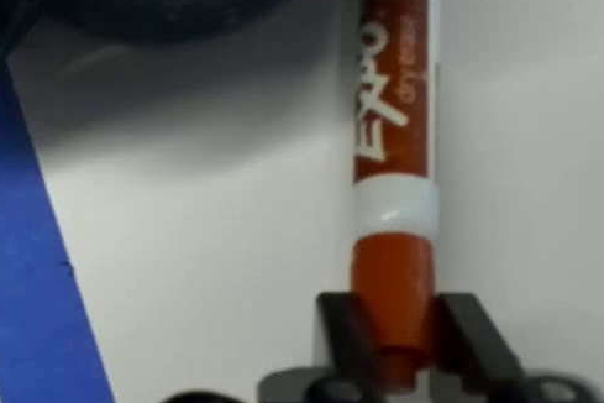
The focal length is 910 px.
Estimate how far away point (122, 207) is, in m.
0.20
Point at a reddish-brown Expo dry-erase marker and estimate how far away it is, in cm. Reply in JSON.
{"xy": [397, 88], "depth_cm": 18.2}
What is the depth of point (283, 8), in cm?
21.0
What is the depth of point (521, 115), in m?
0.21
